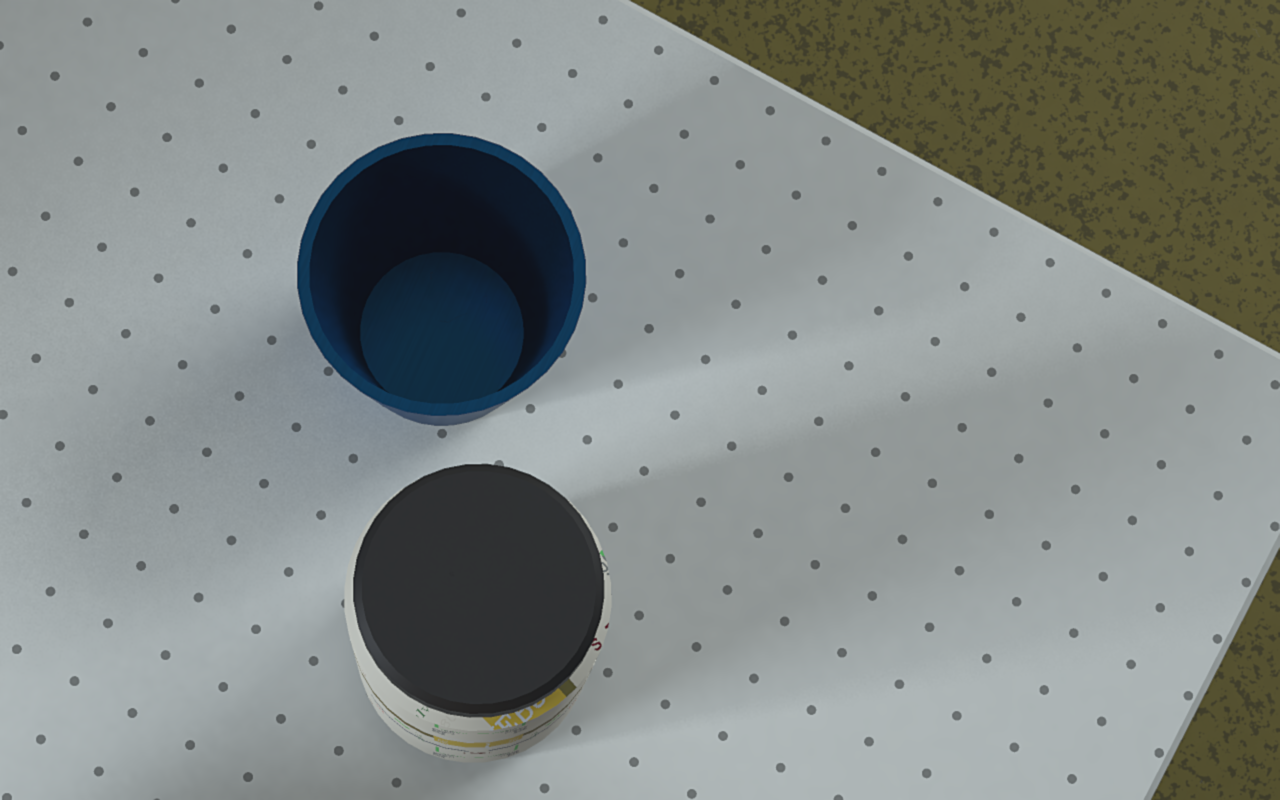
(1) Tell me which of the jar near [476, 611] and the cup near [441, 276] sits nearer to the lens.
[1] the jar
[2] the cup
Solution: 1
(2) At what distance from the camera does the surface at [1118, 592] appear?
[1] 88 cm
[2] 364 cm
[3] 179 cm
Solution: 1
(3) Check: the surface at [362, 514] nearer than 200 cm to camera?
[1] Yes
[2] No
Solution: 1
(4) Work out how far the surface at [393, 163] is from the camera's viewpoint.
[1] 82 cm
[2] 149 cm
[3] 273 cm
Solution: 1
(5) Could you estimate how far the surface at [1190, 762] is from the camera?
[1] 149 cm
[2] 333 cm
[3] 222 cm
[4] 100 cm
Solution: 1
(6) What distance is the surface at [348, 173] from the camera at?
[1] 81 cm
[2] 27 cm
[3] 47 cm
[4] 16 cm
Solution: 1
